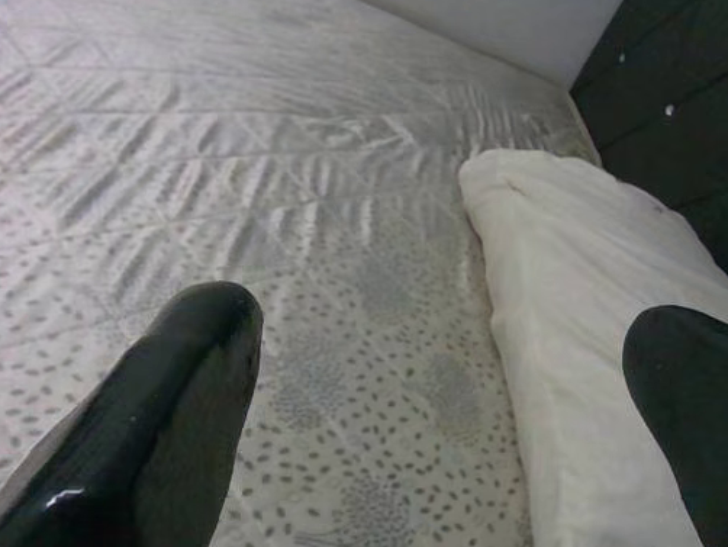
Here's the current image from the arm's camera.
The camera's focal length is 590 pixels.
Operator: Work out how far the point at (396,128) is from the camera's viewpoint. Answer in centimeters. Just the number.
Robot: 97.9
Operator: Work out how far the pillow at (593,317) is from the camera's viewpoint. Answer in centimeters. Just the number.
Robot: 52.2
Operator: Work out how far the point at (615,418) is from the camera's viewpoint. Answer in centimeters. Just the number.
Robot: 44.9
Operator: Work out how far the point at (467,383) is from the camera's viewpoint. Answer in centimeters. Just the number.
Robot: 59.8
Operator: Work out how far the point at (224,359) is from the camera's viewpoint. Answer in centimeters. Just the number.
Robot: 8.6
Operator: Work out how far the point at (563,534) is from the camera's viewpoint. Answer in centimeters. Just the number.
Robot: 40.6
